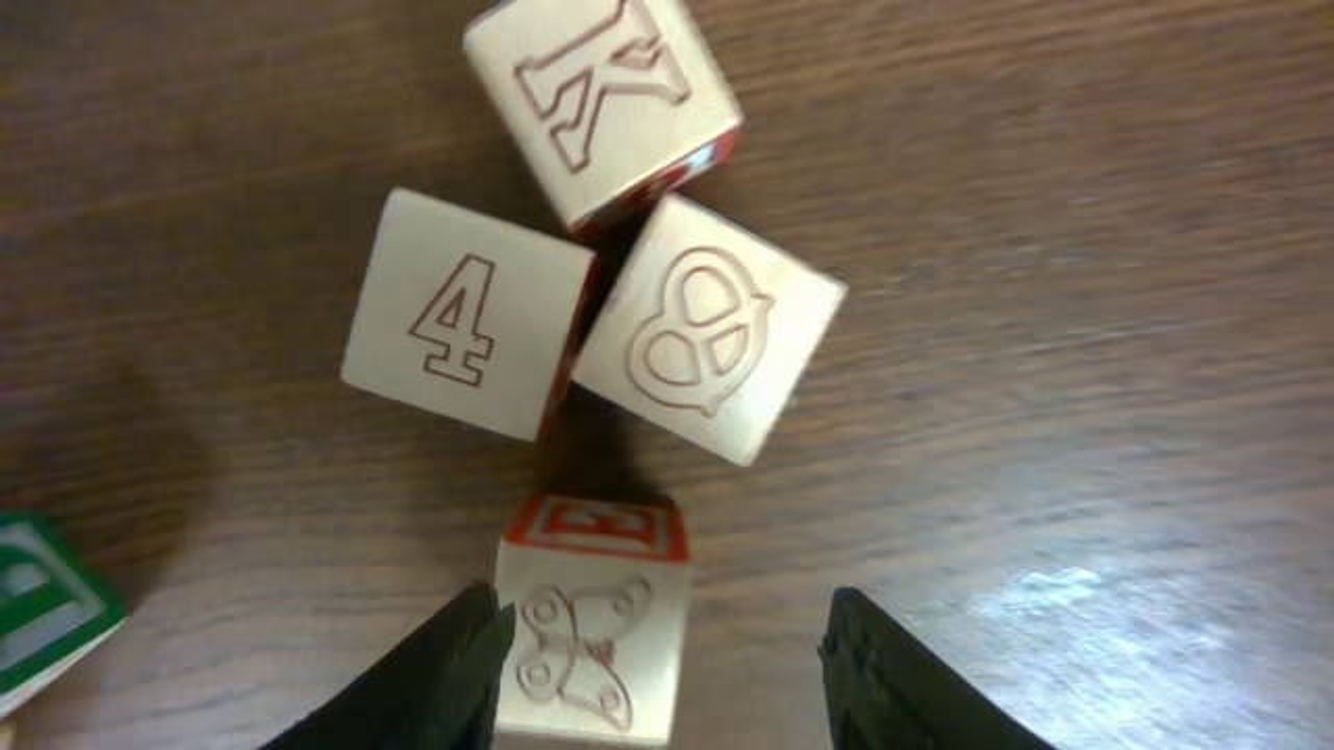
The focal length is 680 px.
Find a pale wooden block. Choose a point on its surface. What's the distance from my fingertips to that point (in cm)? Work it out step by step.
Where the fingertips would meet: pixel (659, 621), depth ~ 9.5 cm
Pale wooden block: pixel (474, 290), depth ~ 9.9 cm
Ahead = object depth - fingertip depth = 9.9 - 9.5 = 0.4 cm
Right of the fingertips ~ -2.7 cm
Down from the fingertips ~ -4.7 cm
Distance = sqrt(ahead**2 + right**2 + down**2) = sqrt(0.4**2 + (-2.7)**2 + (-4.7)**2) = 5.4 cm
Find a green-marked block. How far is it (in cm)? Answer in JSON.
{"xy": [63, 613], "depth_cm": 12.7}
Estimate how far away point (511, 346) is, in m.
0.100
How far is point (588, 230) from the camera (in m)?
0.111
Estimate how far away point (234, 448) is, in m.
0.133
